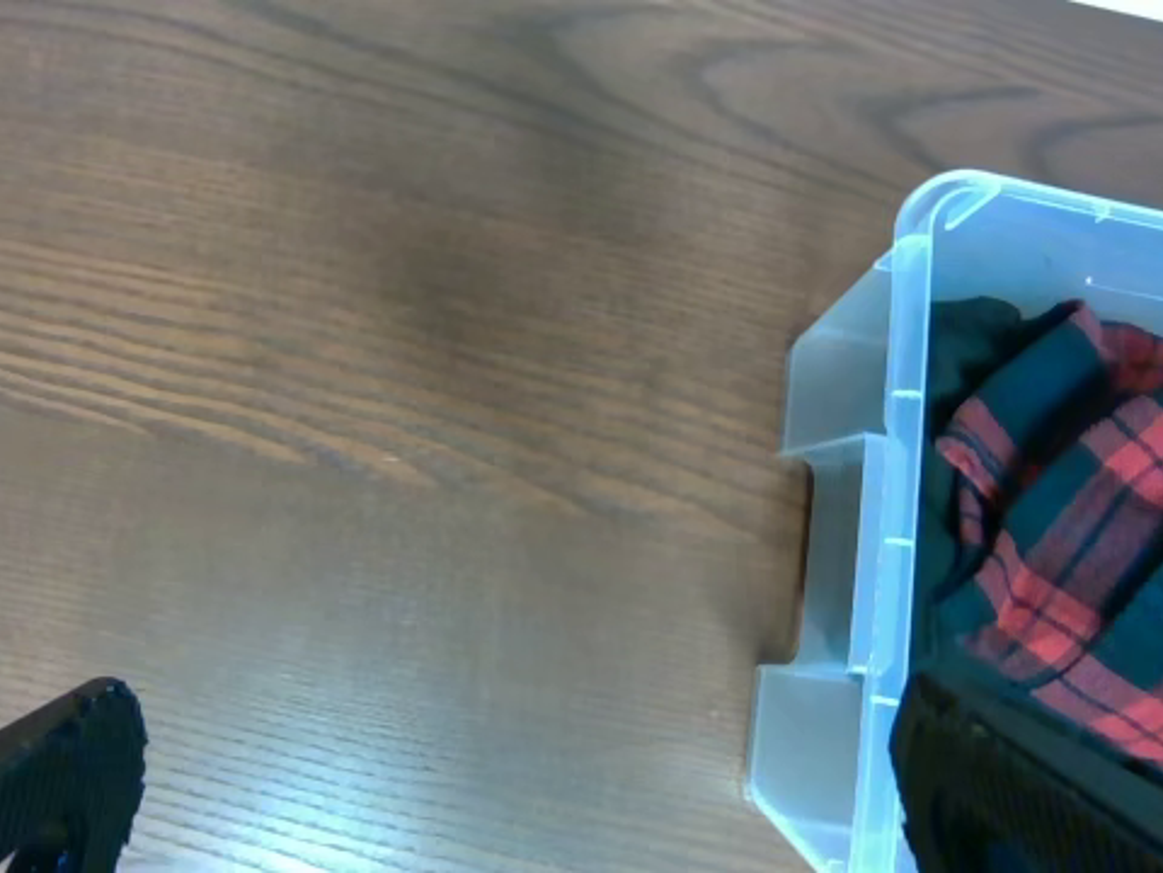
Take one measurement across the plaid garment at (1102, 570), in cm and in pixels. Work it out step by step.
Physical size ~ 17.0 cm
Edges: (1102, 323), (1102, 740)
Size in the image = 740 - 323 = 417 px
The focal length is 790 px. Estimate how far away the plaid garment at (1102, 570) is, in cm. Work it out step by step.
Distance = focal length * physical size / size in the image = 790 * 17.0 / 417 = 32.2 cm
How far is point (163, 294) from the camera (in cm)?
37.8
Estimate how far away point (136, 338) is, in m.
0.373
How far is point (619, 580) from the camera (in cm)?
37.6
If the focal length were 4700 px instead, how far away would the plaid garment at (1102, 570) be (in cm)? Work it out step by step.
Distance = focal length * physical size / size in the image = 4700 * 17.0 / 417 = 191.6 cm
